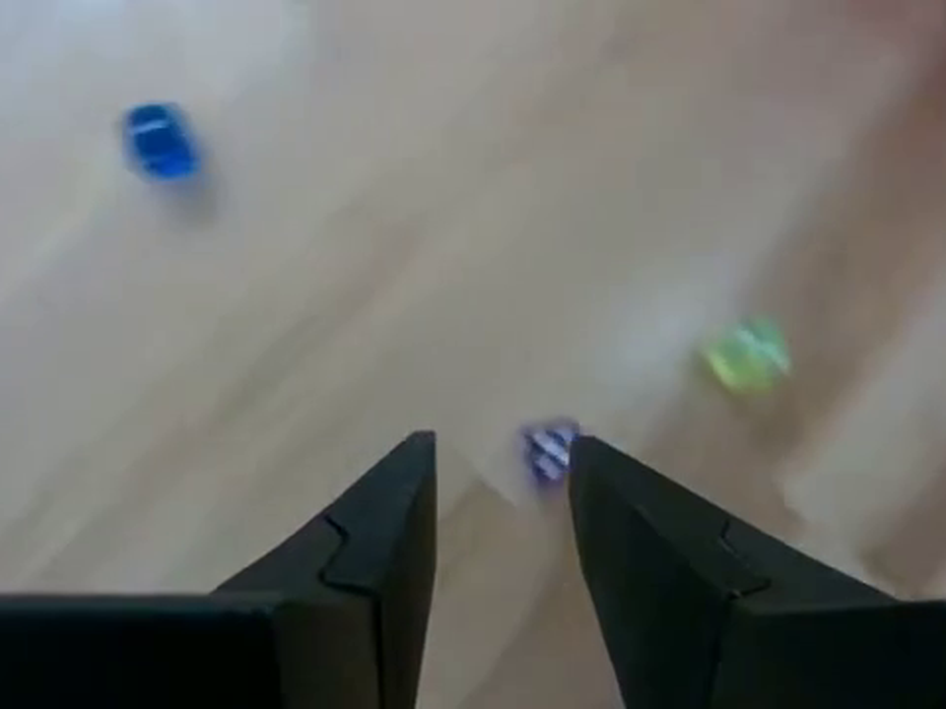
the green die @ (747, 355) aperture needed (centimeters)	2
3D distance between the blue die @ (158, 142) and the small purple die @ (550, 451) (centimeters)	13
